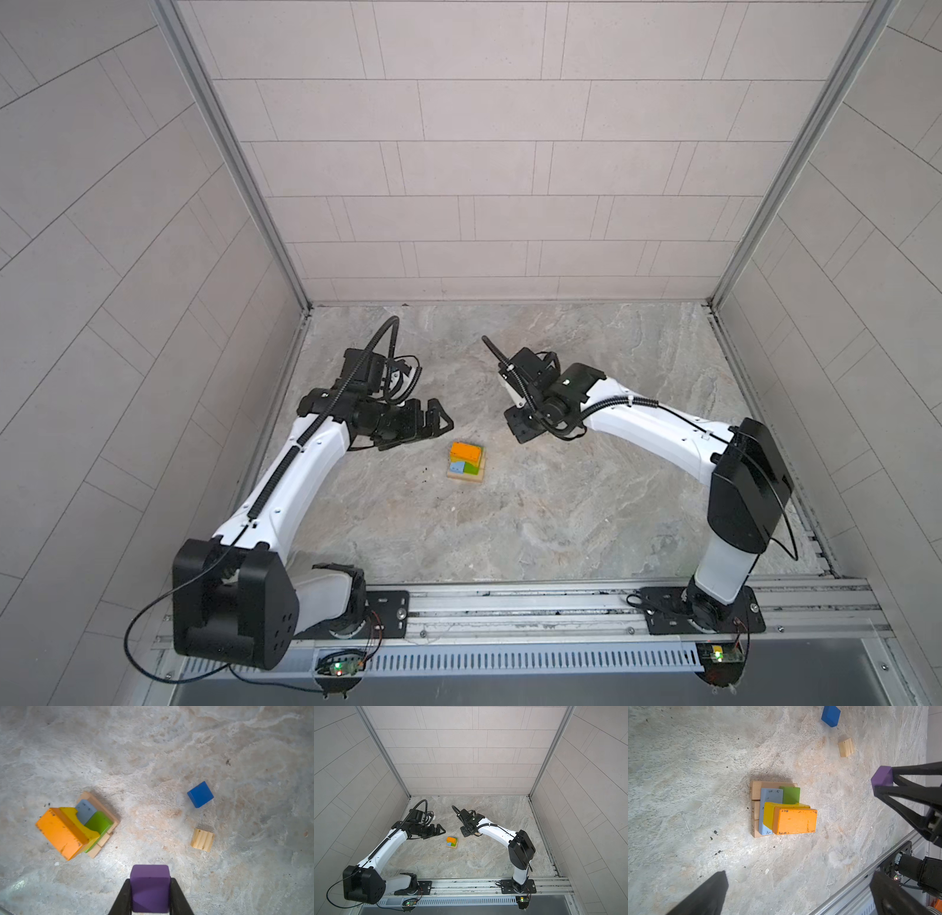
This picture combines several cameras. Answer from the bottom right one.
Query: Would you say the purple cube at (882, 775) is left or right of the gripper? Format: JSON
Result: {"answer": "right"}
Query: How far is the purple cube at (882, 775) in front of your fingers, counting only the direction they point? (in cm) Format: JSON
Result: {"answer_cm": 12.4}
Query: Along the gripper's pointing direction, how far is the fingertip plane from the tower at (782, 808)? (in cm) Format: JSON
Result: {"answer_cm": 8.9}
